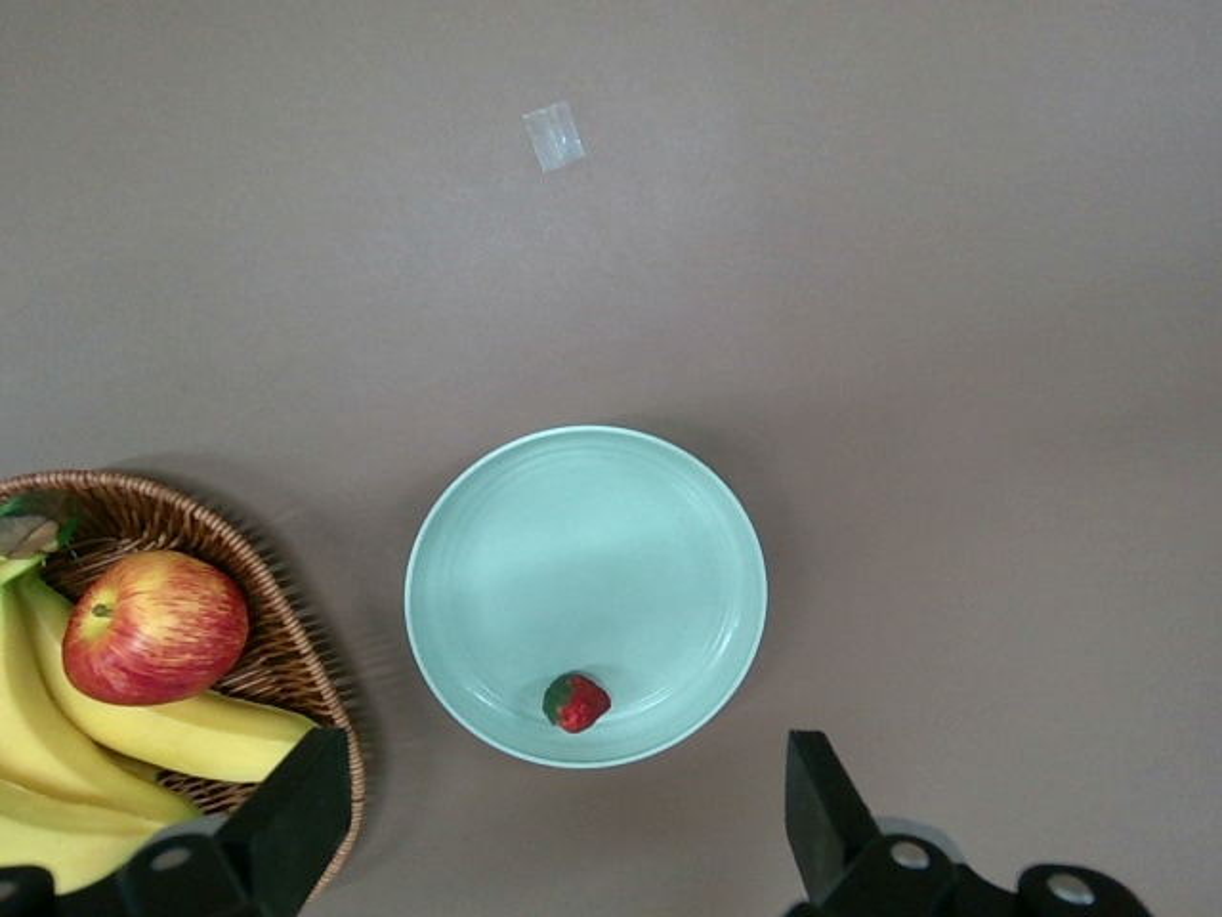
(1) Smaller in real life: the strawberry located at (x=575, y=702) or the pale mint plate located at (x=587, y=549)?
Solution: the strawberry
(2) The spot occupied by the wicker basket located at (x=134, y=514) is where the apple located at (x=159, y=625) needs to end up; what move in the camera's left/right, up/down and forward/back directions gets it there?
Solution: 4.0 centimeters to the left, 4.8 centimeters up, 4.3 centimeters forward
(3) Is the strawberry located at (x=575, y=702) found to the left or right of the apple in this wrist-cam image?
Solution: right
